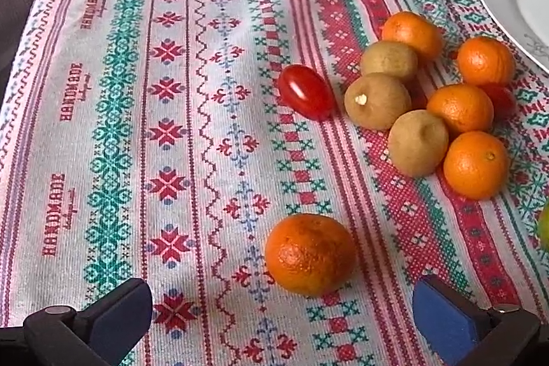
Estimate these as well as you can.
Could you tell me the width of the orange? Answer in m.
0.032 m.
